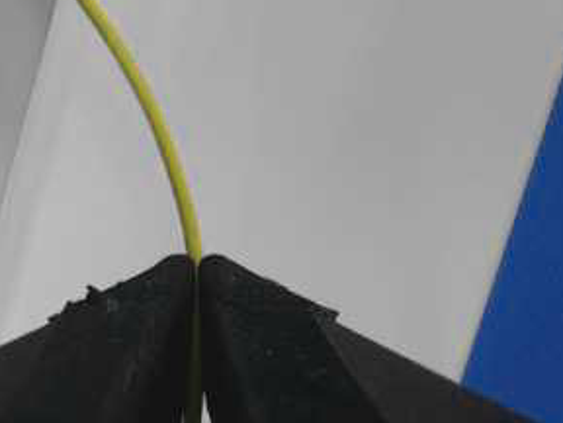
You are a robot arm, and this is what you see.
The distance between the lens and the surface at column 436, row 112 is 22.2 cm.
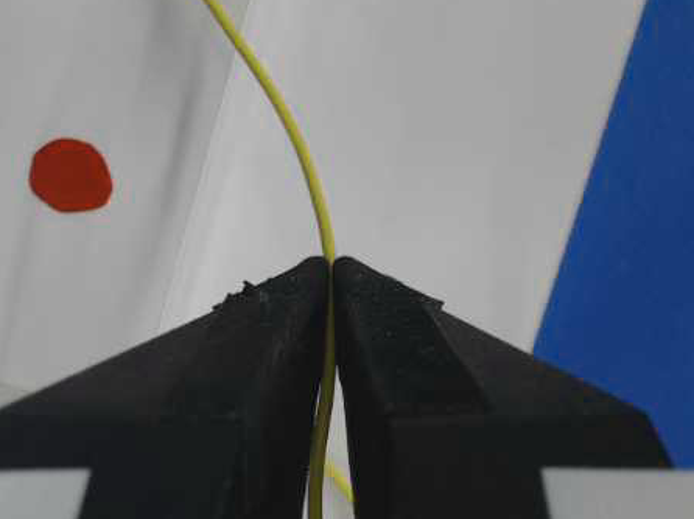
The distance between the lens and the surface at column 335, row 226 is 23.4 cm.
